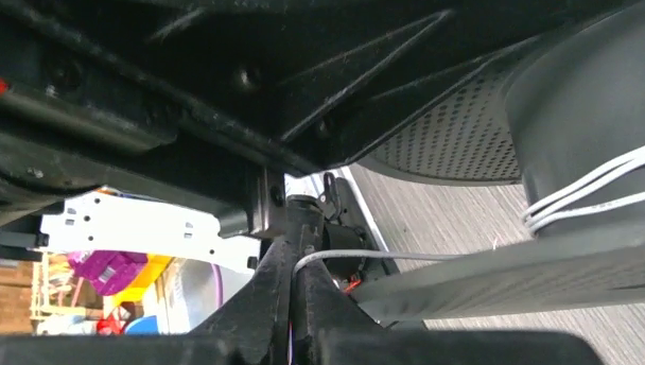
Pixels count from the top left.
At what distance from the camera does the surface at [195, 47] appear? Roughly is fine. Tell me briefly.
91 millimeters, roughly.

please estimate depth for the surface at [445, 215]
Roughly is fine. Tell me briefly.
474 millimeters or so.

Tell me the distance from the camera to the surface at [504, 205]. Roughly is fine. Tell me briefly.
The surface at [504, 205] sits about 427 millimeters away.

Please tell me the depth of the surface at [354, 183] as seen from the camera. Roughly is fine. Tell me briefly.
Maybe 587 millimeters.

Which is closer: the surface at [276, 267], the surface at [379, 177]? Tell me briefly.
The nearer one is the surface at [276, 267].

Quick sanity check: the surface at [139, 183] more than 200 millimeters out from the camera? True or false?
false

